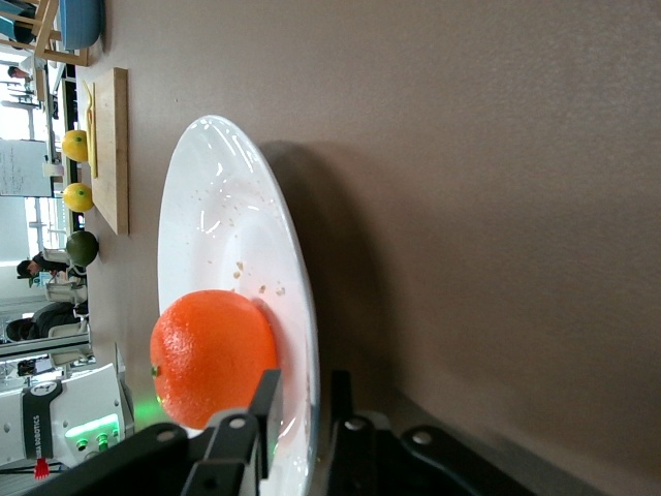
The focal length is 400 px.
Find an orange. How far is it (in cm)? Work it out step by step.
Position in the image: (212, 345)
Edge pixels: (154, 380), (268, 325)
Size in pixels = √((268 − 154)² + (380 − 325)²) = 127 px
Real size ≈ 6.2 cm
Depth = focal length × real size / size in pixels = 400 × 6.2 / 127 = 19.5 cm
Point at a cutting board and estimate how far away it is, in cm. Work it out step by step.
Position in the image: (111, 87)
Edge pixels: (109, 71), (110, 226)
Size in pixels = √((110 − 109)² + (226 − 71)²) = 155 px
Real size ≈ 23.3 cm
Depth = focal length × real size / size in pixels = 400 × 23.3 / 155 = 60.1 cm
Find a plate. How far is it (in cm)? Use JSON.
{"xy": [225, 227], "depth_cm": 26.0}
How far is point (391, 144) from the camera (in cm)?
15.3
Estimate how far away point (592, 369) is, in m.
0.100
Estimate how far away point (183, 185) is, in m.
0.263
